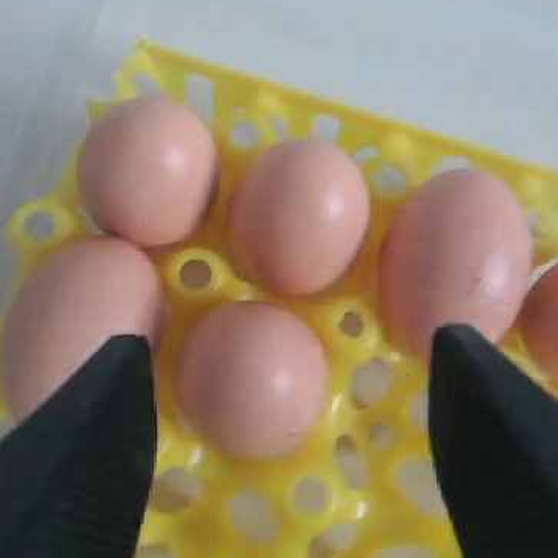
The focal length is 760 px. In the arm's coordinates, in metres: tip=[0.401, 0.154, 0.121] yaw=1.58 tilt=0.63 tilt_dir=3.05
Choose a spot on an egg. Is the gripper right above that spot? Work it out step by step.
Egg: pixel (249, 377)
Spot straight below the gripper: (258, 387)
Gap right in the image ~ -0.002 m
Gap up in the image ~ 0.003 m
Image right, in the arm's axes = (cos(yaw), sin(yaw)) = (cos(1.58), sin(1.58)) = (-0.009, 1.000)
Image up, in the arm's axes = (-sin(yaw), cos(yaw)) = (-1.000, -0.009)
Move = gap right * image right + gap up * image up = -0.002 * (-0.009, 1.000) + 0.003 * (-1.000, -0.009) = (-0.003, -0.002) m
Target = tip + move = (0.401, 0.154) + (-0.003, -0.002) = (0.398, 0.152) m
Length of the move = sqrt((-0.003)**2 + (-0.002)**2) = 0.004 m
Lined up (within 0.02 m)? 0.004 < 0.02, so yes
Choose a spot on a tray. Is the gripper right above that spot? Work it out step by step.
Tray: pixel (154, 69)
Spot straight below the gripper: (258, 387)
Gap right in the image ~ -0.035 m
Gap up in the image ~ 0.106 m
Image right, in the arm's axes = (cos(yaw), sin(yaw)) = (cos(1.58), sin(1.58)) = (-0.009, 1.000)
Image up, in the arm's axes = (-sin(yaw), cos(yaw)) = (-1.000, -0.009)
Move = gap right * image right + gap up * image up = -0.035 * (-0.009, 1.000) + 0.106 * (-1.000, -0.009) = (-0.106, -0.036) m
Target = tip + move = (0.401, 0.154) + (-0.106, -0.036) = (0.295, 0.118) m
Length of the move = sqrt((-0.106)**2 + (-0.036)**2) = 0.112 m
Lined up (within 0.02 m)? 0.112 >= 0.02, so no
